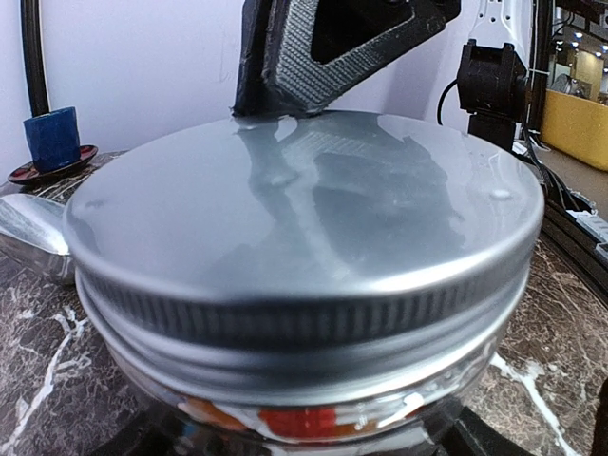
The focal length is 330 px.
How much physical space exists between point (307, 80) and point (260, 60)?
1.5cm

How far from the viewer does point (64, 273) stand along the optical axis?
0.539ft

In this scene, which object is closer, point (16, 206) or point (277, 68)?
point (277, 68)

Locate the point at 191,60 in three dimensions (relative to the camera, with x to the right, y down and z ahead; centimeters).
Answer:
(-18.3, -29.6, 49.8)

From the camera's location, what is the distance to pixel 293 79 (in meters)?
0.084

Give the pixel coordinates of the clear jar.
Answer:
[456,379]

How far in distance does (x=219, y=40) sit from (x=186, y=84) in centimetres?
9.8

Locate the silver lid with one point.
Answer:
(304, 209)

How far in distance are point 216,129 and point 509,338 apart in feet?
0.549

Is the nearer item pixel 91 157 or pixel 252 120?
pixel 252 120

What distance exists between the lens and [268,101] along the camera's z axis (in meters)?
0.087

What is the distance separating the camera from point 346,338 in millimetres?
40

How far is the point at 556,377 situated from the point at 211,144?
178 mm

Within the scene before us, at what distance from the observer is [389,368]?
0.044 metres

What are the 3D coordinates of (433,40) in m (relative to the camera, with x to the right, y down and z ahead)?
(0.251, -0.346, 0.492)

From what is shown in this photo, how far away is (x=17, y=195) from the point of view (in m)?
0.176

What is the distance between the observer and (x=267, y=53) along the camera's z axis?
84 mm

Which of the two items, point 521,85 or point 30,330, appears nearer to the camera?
point 30,330

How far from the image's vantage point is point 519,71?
271mm
